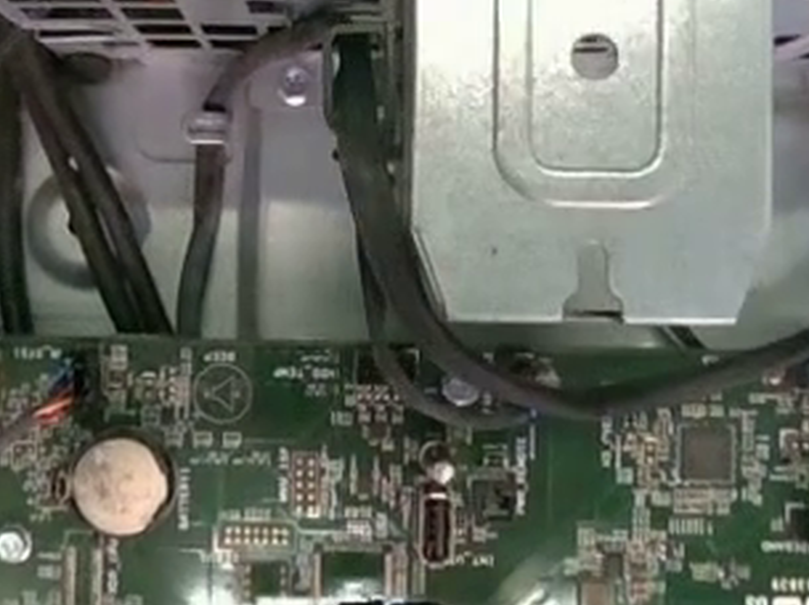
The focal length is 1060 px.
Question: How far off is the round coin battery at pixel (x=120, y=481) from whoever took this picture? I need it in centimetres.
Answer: 21.7

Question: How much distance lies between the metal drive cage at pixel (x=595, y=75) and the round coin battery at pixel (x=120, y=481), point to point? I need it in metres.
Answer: 0.130

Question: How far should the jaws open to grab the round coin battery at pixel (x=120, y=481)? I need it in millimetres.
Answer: 21

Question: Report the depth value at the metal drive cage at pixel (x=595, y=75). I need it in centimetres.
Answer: 14.3

